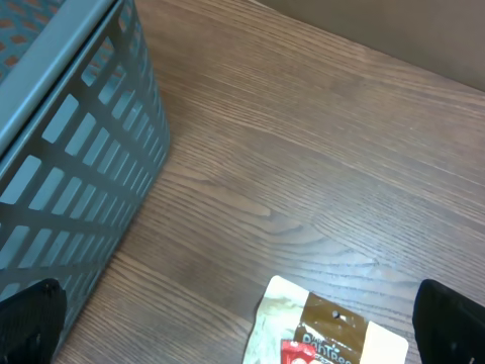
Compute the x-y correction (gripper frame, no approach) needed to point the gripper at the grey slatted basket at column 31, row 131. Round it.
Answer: left by 9 centimetres / up by 3 centimetres
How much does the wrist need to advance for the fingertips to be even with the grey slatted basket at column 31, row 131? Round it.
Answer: 7 centimetres
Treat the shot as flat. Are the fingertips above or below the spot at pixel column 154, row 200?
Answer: below
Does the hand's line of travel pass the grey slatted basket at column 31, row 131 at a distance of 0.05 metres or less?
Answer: nope
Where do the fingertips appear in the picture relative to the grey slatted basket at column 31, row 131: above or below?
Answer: below
